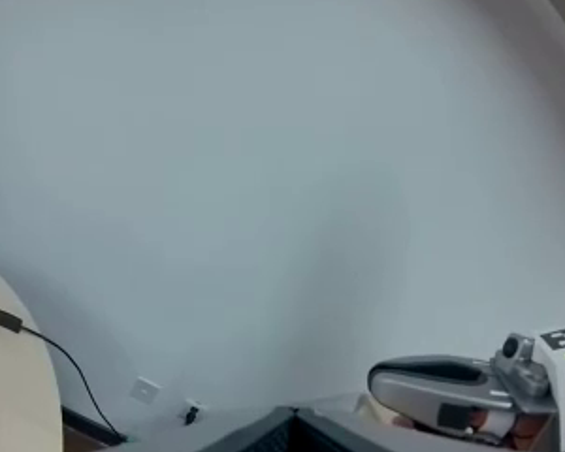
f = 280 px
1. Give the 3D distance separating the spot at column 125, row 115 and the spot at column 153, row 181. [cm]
about 21.1cm
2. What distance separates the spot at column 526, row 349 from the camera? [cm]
about 17.6cm
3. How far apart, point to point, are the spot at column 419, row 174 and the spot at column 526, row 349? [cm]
about 79.0cm
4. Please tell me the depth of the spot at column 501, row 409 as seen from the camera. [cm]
about 14.5cm
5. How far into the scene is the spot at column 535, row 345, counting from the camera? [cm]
about 17.2cm
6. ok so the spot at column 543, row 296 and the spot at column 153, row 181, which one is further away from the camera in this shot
the spot at column 543, row 296
